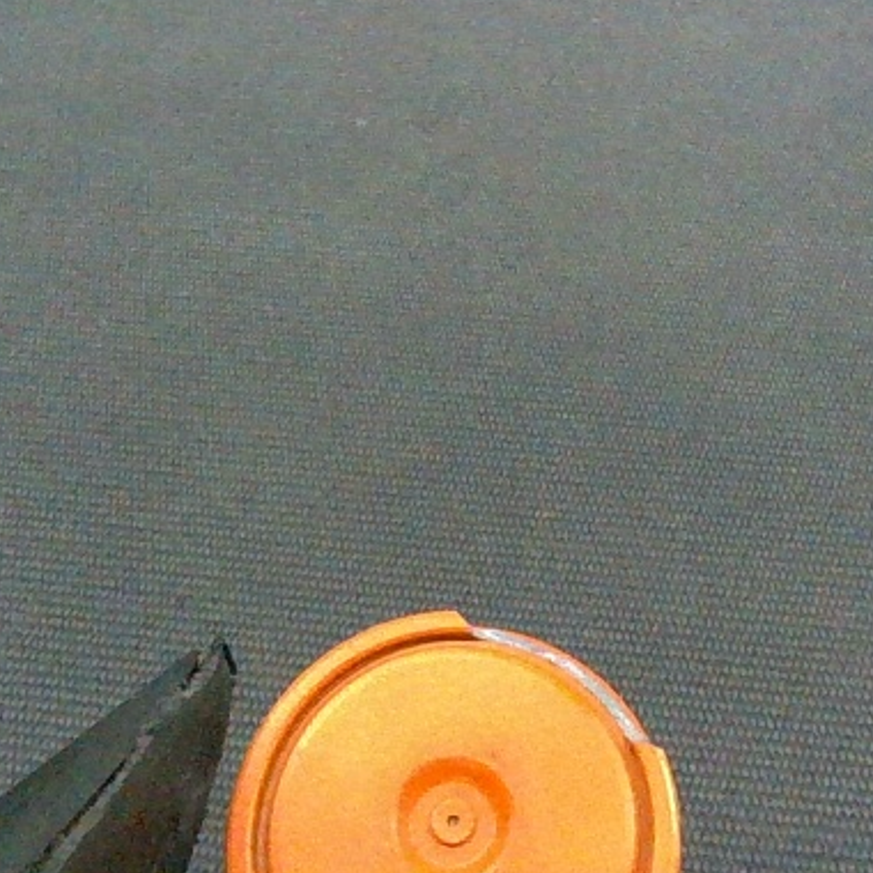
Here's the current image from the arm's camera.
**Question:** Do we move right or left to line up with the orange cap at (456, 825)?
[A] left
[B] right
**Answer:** [A] left

